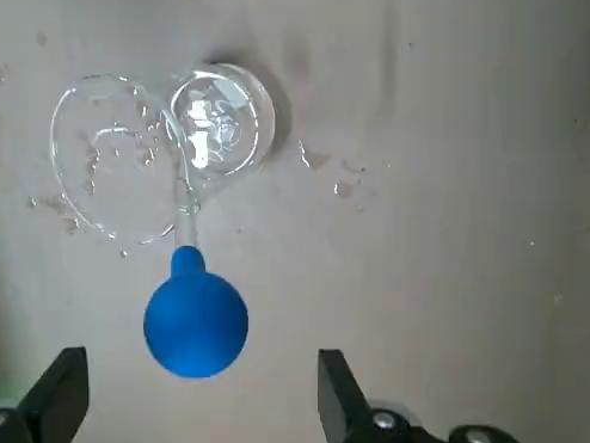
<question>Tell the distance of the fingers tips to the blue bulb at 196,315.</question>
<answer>~0.024 m.</answer>
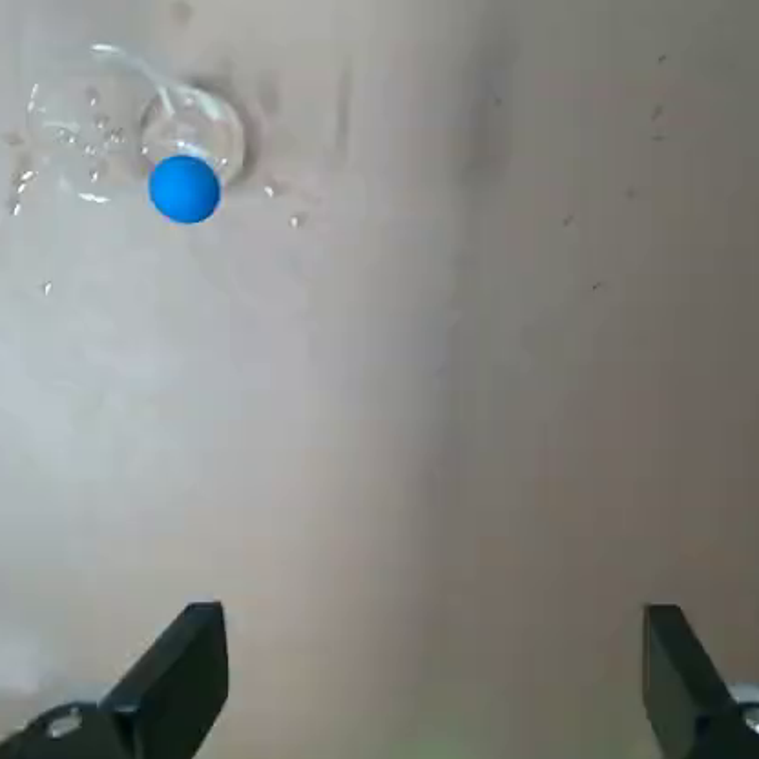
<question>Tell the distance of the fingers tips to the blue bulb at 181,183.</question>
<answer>~0.275 m.</answer>
